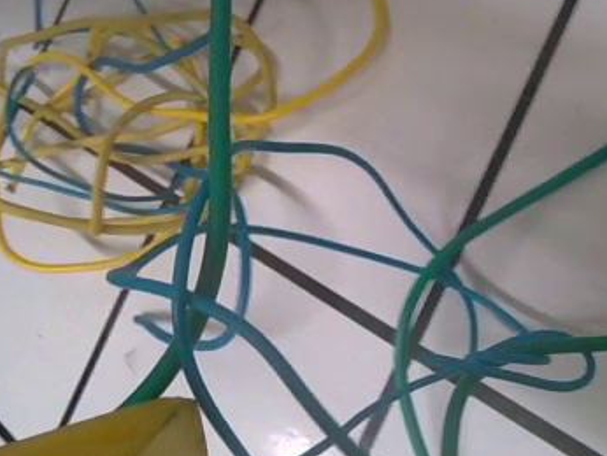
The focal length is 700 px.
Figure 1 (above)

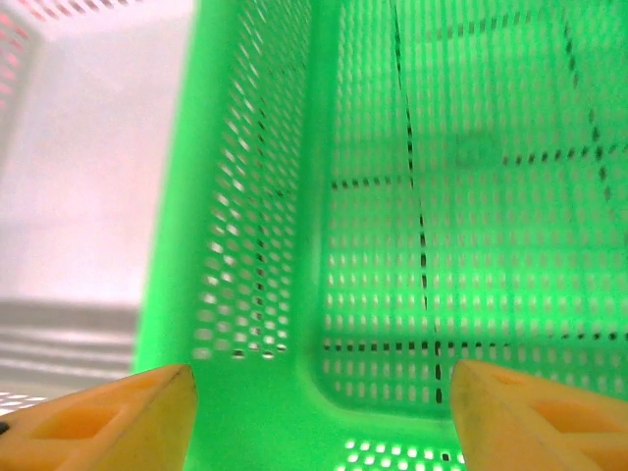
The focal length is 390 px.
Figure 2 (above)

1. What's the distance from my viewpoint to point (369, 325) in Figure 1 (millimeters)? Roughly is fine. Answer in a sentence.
Looking through the camera, point (369, 325) in Figure 1 is about 180 millimetres away.
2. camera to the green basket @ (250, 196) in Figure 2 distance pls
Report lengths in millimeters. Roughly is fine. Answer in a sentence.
Along the camera's viewing axis, the green basket @ (250, 196) in Figure 2 is 189 millimetres out.
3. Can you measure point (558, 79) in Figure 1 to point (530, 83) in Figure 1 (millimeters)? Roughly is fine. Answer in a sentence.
A string stretched from point (558, 79) in Figure 1 to point (530, 83) in Figure 1 would measure 7 millimetres.
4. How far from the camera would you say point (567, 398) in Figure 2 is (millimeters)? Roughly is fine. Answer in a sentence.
Measured from the camera, point (567, 398) in Figure 2 is 70 millimetres away.
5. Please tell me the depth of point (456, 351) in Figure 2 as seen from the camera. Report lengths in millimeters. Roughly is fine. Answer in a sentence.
From where the picture was taken, point (456, 351) in Figure 2 is about 200 millimetres away.
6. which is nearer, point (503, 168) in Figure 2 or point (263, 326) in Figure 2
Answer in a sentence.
For point (503, 168) in Figure 2 versus point (263, 326) in Figure 2, closer to the camera is point (263, 326) in Figure 2.
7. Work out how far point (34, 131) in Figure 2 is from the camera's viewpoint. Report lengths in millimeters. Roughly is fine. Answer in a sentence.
From the look of it, point (34, 131) in Figure 2 is 333 millimetres from the camera.
